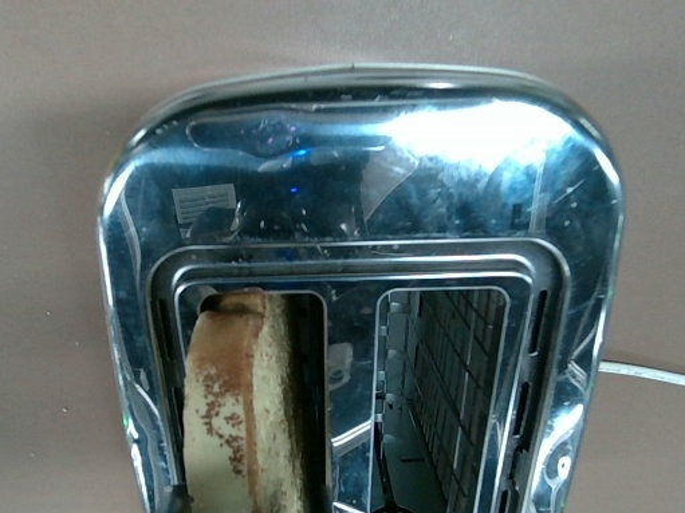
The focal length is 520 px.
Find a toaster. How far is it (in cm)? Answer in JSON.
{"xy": [432, 210], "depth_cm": 13.1}
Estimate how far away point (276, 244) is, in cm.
13.7
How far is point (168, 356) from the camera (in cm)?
15.8
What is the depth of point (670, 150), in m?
0.292
